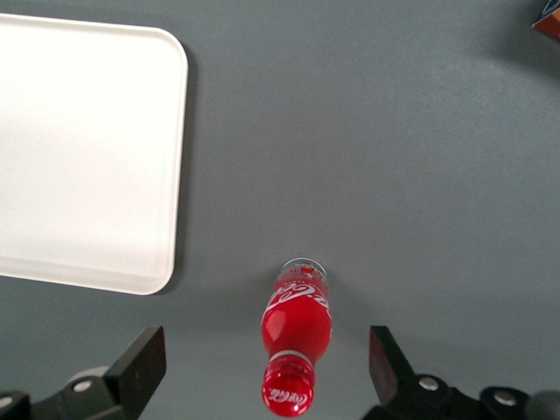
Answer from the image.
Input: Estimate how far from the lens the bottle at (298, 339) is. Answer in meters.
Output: 0.217
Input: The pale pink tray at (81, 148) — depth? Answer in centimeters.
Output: 36.6
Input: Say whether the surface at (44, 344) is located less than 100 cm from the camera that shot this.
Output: Yes
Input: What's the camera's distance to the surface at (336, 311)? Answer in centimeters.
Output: 36.7
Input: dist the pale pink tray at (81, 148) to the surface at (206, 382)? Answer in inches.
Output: 11.3
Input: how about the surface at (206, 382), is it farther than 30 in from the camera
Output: No
